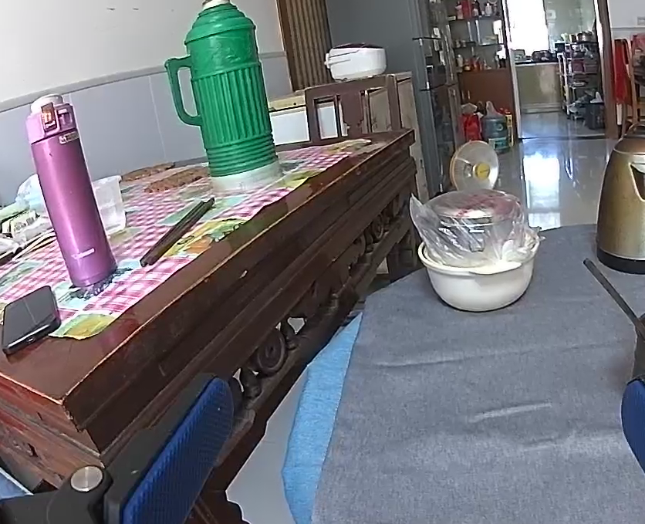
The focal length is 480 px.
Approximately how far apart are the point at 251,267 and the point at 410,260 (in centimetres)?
61.5

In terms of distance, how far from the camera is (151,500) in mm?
83

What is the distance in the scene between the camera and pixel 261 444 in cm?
56.3

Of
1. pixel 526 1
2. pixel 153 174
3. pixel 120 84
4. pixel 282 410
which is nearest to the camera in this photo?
pixel 282 410

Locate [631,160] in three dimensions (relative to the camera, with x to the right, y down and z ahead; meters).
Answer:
(0.458, -0.153, 0.589)

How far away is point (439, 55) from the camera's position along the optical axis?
3.239 meters

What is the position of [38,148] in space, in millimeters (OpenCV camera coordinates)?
(-324, -118, 451)

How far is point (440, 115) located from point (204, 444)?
3.323 meters

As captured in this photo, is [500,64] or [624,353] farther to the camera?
[500,64]

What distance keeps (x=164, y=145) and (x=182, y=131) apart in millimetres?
121

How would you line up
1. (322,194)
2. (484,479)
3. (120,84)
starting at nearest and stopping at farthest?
(484,479)
(322,194)
(120,84)

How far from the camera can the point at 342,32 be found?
290.8 cm

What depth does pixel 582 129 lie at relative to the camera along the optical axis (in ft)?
13.719

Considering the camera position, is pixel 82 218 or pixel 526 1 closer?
pixel 82 218

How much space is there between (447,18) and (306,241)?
4.257 meters

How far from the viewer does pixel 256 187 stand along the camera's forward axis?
2.550 feet

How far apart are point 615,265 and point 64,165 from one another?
79.0 cm

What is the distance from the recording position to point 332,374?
59.7 centimetres

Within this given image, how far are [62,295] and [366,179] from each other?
21.52 inches

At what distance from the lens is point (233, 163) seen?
2.524ft

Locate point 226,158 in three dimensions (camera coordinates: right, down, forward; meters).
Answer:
(-0.164, -0.168, 0.767)

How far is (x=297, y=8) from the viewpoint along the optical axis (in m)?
2.621

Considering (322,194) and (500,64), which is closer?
(322,194)
